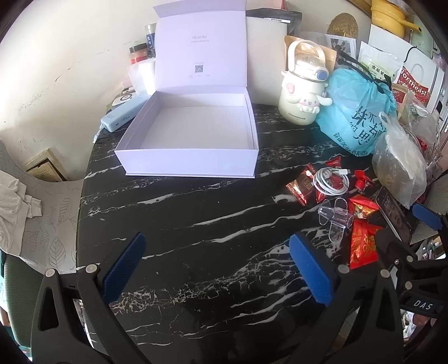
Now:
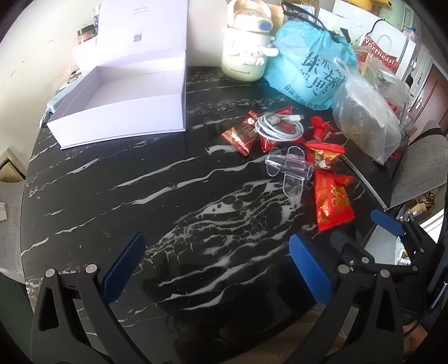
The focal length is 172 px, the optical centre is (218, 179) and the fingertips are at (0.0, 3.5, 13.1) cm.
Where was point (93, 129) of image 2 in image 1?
[166, 165]
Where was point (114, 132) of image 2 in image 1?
[188, 171]
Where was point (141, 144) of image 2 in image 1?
[215, 187]
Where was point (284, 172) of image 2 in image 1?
[331, 221]
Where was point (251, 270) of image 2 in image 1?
[300, 296]
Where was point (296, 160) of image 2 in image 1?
[341, 212]
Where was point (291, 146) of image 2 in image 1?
[338, 198]
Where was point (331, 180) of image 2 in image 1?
[365, 230]
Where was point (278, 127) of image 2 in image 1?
[330, 181]
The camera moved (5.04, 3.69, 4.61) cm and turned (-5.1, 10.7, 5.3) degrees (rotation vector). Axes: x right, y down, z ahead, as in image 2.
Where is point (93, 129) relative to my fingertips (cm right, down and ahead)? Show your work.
Match in image 1: (166, 165)
Lens distortion: too large to triangulate
Depth ≈ 18.9 cm
Right of the camera ≈ -17.7 cm
Down from the camera ≈ -7.2 cm
Offset = (right, down, depth) - fingertips = (-17.7, -7.2, 18.9) - (0.0, 3.5, 13.1) = (-17.7, -10.7, 5.8) cm
Between the fingers? no
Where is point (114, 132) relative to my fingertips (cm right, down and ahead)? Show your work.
Match in image 1: (188, 171)
Lens distortion: too large to triangulate
Depth ≈ 20.5 cm
Right of the camera ≈ -14.6 cm
Down from the camera ≈ -6.7 cm
Offset = (right, down, depth) - fingertips = (-14.6, -6.7, 20.5) - (0.0, 3.5, 13.1) = (-14.6, -10.2, 7.4) cm
Between the fingers? no
